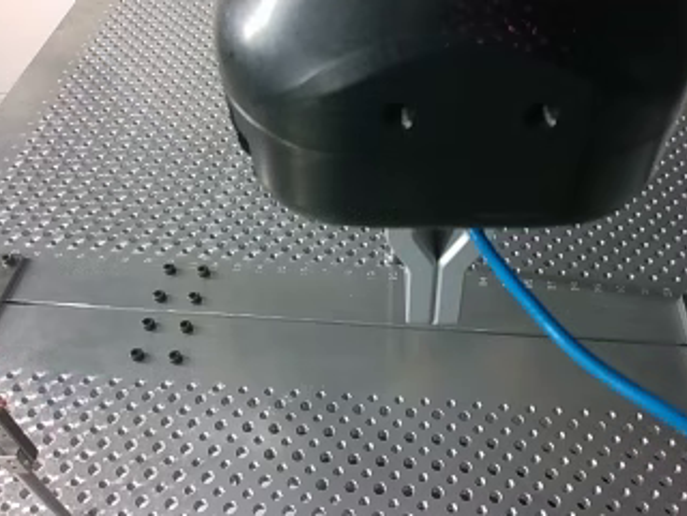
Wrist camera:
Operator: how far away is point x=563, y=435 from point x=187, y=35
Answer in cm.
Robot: 66.6
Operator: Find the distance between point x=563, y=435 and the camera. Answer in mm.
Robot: 470
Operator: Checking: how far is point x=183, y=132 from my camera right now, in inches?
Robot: 28.4
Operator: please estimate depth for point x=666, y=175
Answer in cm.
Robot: 65.5
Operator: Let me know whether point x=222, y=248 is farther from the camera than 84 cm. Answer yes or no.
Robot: No
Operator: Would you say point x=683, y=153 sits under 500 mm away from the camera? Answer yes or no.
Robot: No
